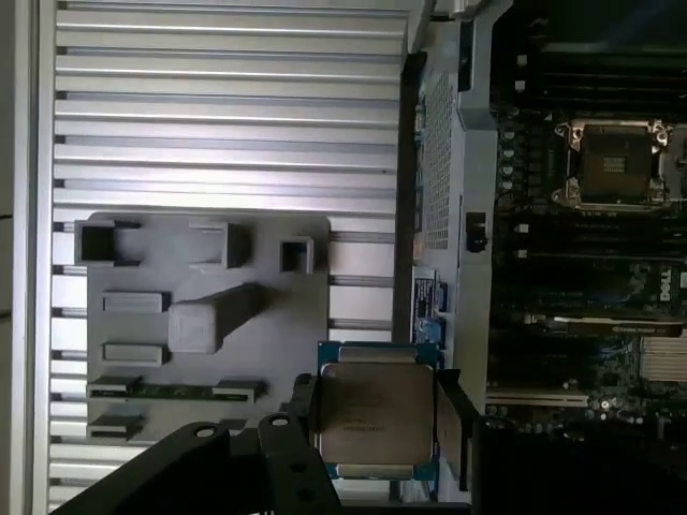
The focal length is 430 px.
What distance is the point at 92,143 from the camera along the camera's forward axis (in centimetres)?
38.4

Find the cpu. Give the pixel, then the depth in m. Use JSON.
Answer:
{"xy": [376, 412], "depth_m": 0.158}

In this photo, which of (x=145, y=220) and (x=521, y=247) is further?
(x=145, y=220)

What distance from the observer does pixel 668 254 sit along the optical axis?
35.3 centimetres

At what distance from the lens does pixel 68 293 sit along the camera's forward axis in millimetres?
388

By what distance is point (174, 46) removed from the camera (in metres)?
0.378

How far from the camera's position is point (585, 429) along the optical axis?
35.8 cm

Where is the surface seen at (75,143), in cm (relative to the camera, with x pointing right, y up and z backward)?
(-24.6, 10.9, -38.4)

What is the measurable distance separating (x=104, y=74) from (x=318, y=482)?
0.424 metres

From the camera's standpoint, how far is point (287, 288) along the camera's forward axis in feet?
1.241

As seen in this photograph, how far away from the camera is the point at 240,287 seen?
13.75 inches

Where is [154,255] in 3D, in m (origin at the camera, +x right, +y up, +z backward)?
(-0.171, 0.006, -0.379)

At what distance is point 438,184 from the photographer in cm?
26.7

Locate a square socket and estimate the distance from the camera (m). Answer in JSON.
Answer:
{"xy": [614, 161], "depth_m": 0.352}

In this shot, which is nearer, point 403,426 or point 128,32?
point 403,426

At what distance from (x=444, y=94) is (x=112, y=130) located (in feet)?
0.990

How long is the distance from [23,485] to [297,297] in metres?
0.313

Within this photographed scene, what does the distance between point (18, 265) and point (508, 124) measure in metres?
0.455

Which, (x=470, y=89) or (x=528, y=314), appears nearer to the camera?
(x=470, y=89)
